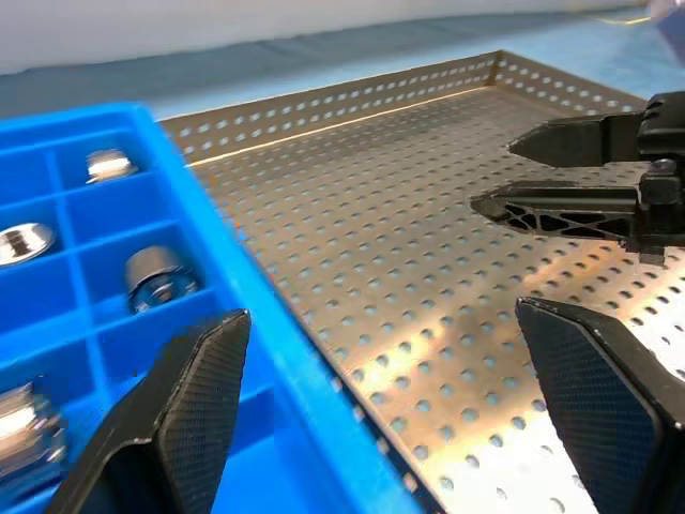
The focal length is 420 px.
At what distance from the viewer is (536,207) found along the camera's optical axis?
0.22 m

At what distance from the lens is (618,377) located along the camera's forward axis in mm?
66

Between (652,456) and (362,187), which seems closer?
(652,456)

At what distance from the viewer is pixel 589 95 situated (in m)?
0.45

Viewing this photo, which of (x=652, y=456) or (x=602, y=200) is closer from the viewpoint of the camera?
(x=652, y=456)

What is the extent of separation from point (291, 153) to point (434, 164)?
13.5 cm

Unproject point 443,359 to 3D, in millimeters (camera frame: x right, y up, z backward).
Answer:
(58, -58, -244)

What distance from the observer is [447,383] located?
0.23m

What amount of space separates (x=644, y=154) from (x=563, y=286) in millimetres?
117

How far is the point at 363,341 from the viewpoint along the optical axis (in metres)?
0.25

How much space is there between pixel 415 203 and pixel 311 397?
0.24 metres

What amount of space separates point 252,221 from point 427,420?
192 millimetres

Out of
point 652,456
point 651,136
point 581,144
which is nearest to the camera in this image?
point 652,456

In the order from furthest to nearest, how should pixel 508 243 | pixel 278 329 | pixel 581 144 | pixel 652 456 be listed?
1. pixel 508 243
2. pixel 581 144
3. pixel 278 329
4. pixel 652 456

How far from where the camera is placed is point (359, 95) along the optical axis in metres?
0.45

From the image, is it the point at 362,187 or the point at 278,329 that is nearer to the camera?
the point at 278,329

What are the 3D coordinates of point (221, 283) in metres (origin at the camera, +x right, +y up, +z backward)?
(-0.051, -0.010, -0.178)

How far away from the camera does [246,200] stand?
0.34 m

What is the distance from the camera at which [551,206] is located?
0.21 metres

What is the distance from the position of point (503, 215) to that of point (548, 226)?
0.03m

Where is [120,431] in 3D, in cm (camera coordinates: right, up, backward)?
(-3.2, -2.5, -6.1)

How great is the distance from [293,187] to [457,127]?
214mm

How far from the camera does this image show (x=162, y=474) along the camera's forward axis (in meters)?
0.06
